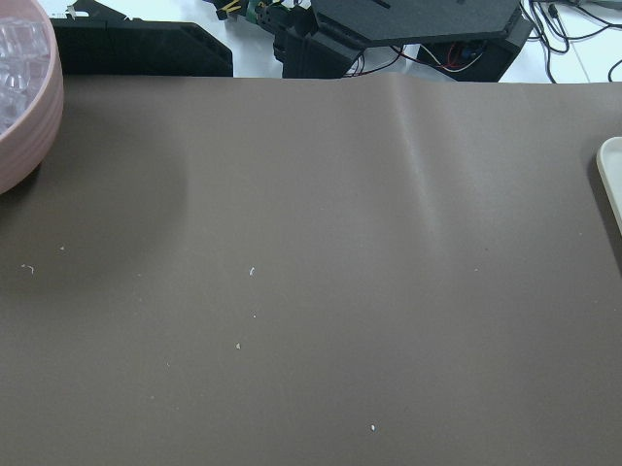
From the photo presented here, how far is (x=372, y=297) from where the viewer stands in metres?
0.366

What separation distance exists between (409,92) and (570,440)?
13.39 inches

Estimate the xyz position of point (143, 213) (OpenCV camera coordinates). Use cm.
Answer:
(-13.7, -1.8, 37.0)

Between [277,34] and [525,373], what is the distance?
0.438 m

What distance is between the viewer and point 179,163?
0.393m

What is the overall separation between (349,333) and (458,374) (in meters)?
0.090

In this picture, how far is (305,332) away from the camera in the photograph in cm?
34.7

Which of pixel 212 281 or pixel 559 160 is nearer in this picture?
pixel 212 281

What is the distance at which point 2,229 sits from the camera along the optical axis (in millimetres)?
348

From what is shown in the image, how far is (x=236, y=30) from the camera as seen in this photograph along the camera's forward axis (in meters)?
0.601

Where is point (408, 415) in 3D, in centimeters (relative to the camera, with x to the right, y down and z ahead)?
(7.1, 13.2, 33.2)

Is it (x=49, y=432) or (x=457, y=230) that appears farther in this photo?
(x=457, y=230)

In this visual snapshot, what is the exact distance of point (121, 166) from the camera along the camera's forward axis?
385 mm

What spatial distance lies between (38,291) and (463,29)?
47.7 cm

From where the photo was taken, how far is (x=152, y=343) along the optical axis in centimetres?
32.8

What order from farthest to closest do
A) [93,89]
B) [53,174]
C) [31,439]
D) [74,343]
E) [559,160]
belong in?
1. [559,160]
2. [93,89]
3. [53,174]
4. [74,343]
5. [31,439]

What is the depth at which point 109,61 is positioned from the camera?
0.414 meters

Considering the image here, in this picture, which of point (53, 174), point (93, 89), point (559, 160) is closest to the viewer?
point (53, 174)

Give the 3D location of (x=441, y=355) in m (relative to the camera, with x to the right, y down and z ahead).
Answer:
(0.102, 0.094, 0.354)

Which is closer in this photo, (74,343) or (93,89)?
(74,343)

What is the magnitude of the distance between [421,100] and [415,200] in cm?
11.9

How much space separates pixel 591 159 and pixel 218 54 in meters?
0.387

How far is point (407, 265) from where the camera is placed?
382mm
